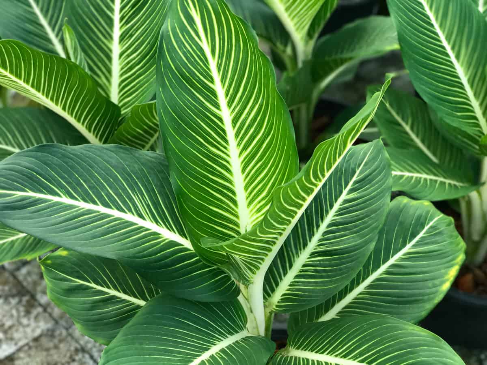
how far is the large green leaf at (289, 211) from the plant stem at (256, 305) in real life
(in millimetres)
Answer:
175 mm.
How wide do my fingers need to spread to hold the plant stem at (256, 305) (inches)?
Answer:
0.6 in.
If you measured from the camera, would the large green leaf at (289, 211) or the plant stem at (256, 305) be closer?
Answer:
The large green leaf.
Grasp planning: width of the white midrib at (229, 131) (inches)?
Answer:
0.3 in.
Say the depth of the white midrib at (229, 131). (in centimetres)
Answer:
70.8 cm.
